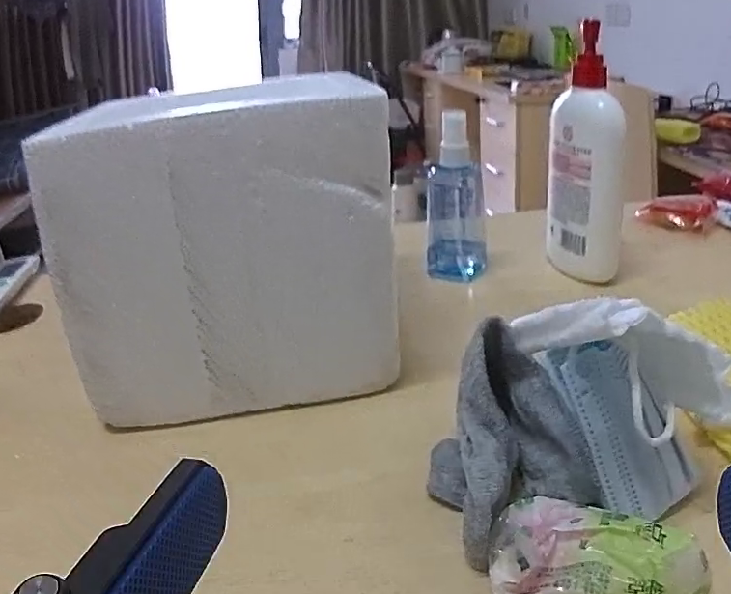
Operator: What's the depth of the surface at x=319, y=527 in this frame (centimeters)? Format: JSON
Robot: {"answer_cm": 24}
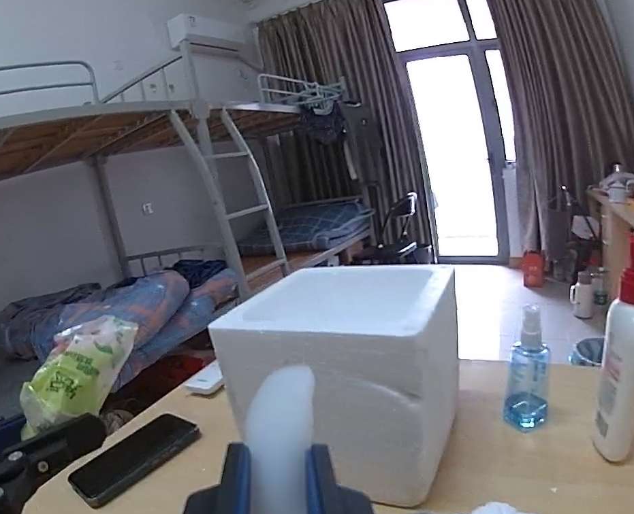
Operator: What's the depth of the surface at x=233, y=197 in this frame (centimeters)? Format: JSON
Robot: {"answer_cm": 359}
